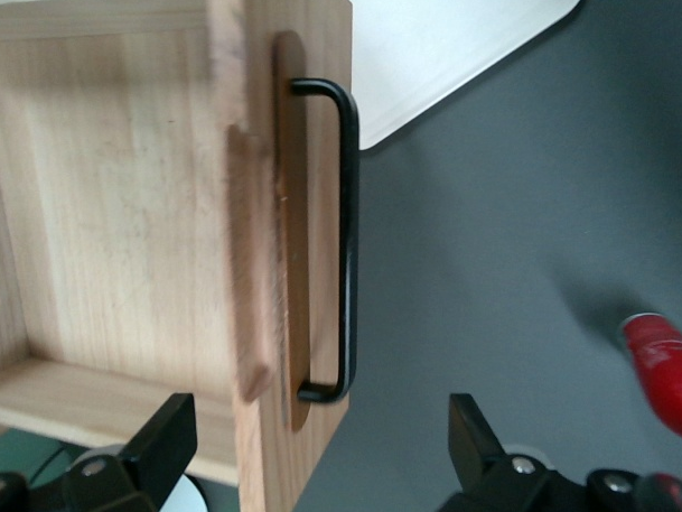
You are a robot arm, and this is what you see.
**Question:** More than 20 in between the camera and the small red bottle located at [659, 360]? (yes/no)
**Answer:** No.

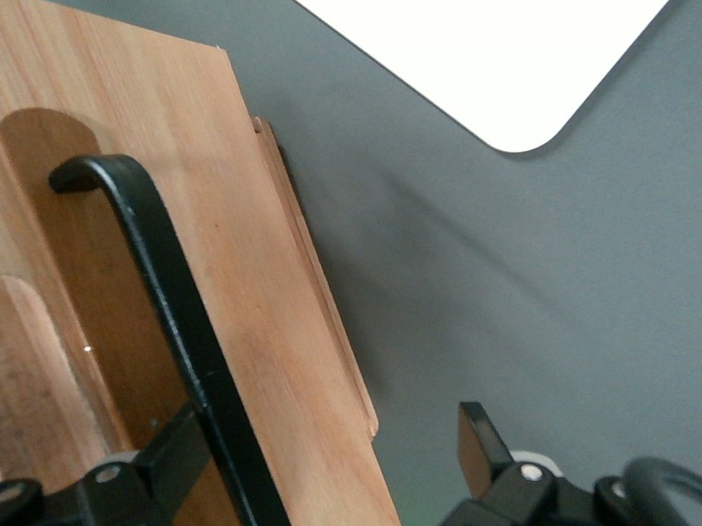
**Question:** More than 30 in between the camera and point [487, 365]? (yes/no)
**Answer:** No.

